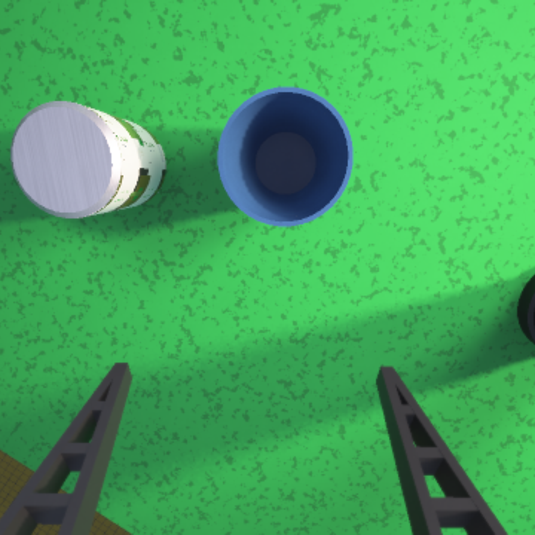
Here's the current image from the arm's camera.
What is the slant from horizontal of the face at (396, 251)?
0 degrees
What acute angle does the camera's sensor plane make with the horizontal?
13 degrees
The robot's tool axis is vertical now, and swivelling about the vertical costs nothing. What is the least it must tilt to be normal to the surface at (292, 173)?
0 degrees
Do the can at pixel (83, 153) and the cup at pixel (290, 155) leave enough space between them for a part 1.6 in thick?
yes
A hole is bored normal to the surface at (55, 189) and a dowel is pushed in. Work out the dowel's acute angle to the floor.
90 degrees
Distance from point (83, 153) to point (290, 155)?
6.7 in
